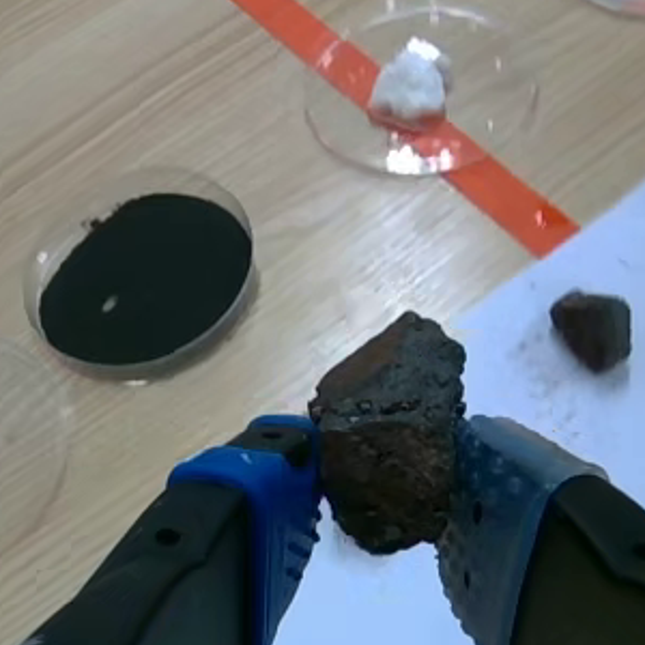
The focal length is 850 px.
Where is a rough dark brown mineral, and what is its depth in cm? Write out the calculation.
Position in the image: (390, 405)
Opposite edges: (387, 330), (387, 553)
Size in pixels = 553 - 330 = 223 px
True size ≈ 3.9 cm
Distance from the camera = focal length * true size / size in pixels = 850 * 3.9 / 223 = 14.9 cm
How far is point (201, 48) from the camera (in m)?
0.369
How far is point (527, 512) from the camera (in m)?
0.114
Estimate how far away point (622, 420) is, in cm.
26.7
